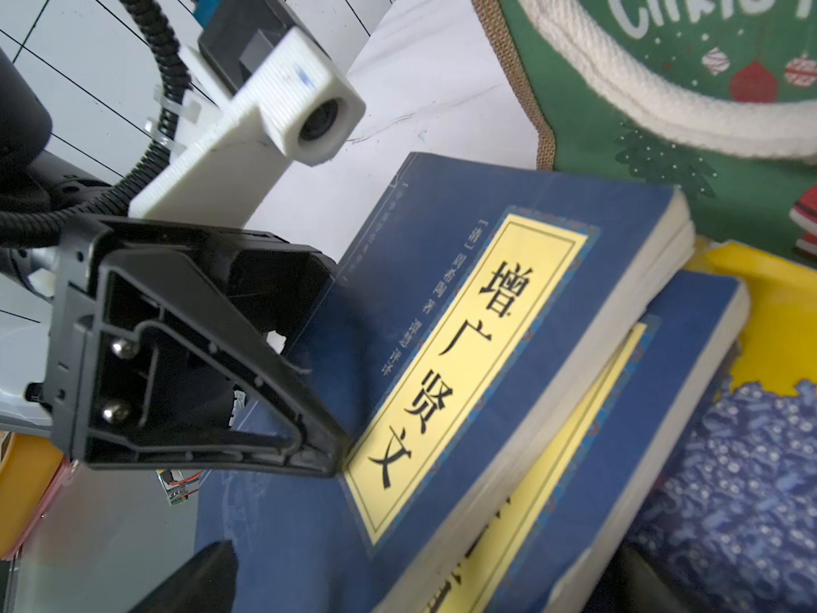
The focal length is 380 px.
Input: How long does the yellow title label at 531,251 measure from end to end?
Output: About 94 millimeters.
Input: Checking: how far is the yellow title label at 531,251 from my camera right now?
Output: About 110 millimeters.
